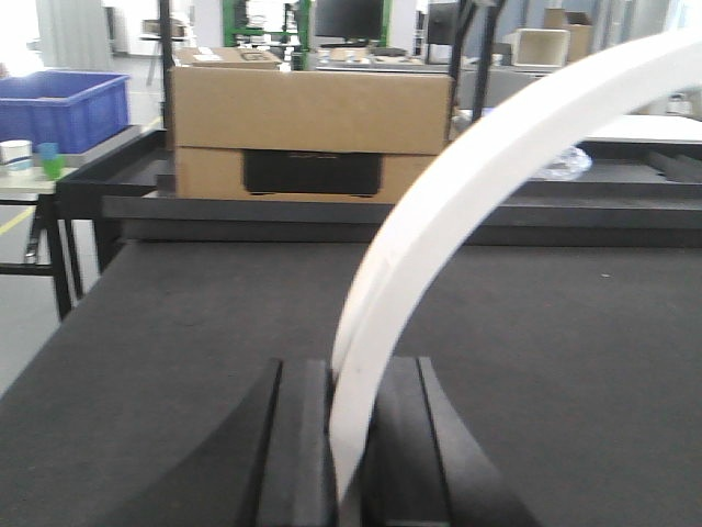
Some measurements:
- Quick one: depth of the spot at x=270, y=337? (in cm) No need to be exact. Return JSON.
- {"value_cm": 69}
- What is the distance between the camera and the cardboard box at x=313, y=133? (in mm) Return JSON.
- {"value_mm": 921}
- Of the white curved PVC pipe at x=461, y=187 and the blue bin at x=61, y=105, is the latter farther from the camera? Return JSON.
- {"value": true}
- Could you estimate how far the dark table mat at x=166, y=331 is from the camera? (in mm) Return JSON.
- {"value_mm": 700}
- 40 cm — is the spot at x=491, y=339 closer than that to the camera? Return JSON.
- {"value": false}
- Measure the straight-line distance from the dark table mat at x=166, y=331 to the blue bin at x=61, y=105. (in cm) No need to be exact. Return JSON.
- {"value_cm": 101}
